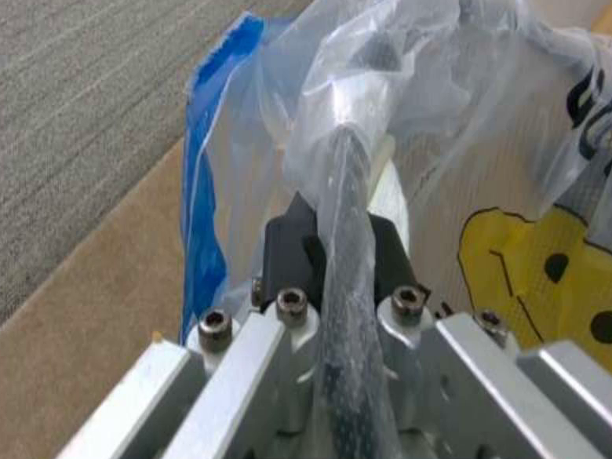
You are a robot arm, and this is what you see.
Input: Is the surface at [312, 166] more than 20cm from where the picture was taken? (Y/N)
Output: N
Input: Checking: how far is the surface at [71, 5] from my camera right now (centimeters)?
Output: approximately 70.3cm
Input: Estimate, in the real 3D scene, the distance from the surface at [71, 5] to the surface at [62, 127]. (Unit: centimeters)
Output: approximately 24.7cm
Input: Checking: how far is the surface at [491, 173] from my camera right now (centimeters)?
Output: approximately 19.6cm
